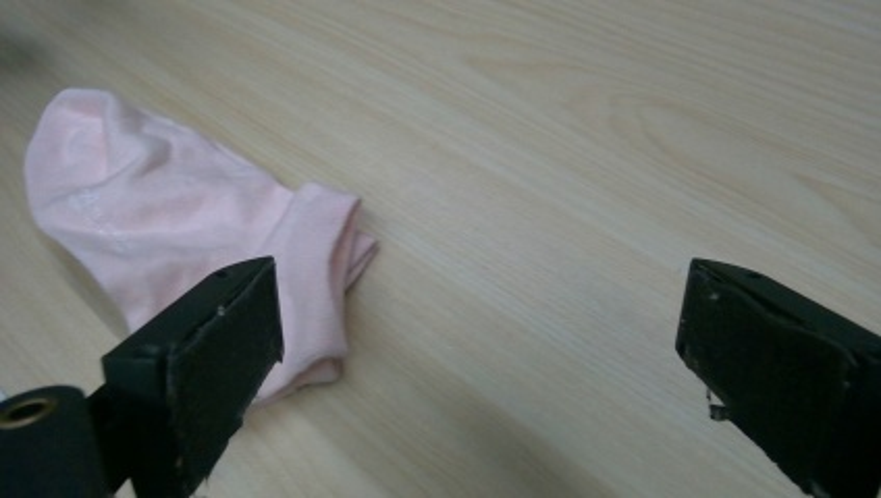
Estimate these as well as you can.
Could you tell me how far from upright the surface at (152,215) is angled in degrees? About 61°
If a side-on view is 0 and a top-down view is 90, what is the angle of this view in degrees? About 62°
